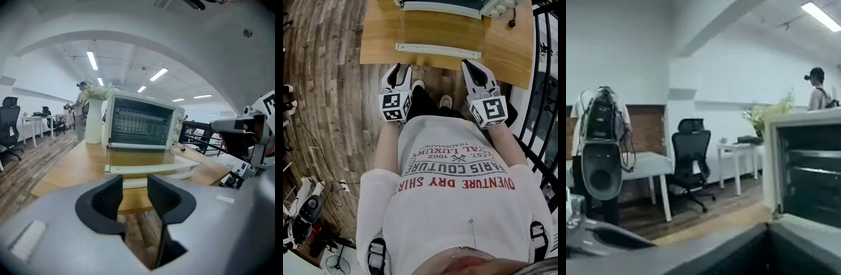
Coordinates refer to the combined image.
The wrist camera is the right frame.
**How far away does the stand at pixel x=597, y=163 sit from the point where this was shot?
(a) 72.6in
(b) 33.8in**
a

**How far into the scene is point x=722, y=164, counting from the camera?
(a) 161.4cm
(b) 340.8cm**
b

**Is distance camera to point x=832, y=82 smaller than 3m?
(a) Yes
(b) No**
b

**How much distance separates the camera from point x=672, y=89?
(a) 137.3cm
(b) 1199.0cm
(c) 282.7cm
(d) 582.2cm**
c

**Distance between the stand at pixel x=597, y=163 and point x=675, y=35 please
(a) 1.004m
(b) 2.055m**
b

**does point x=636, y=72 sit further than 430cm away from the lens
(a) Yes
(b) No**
b

